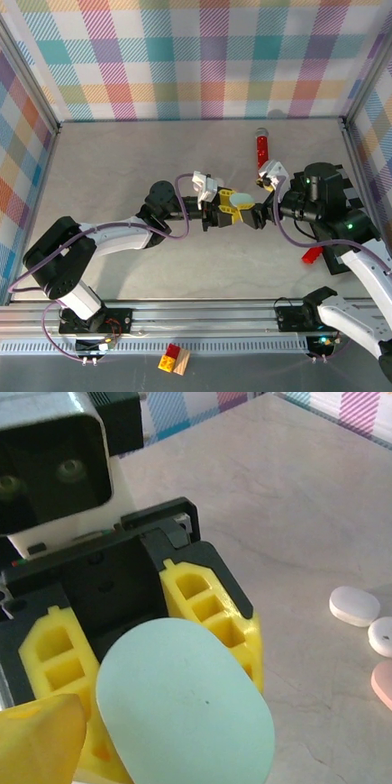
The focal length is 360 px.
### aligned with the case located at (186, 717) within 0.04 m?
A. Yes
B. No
A

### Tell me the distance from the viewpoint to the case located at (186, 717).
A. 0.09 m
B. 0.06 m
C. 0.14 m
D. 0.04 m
A

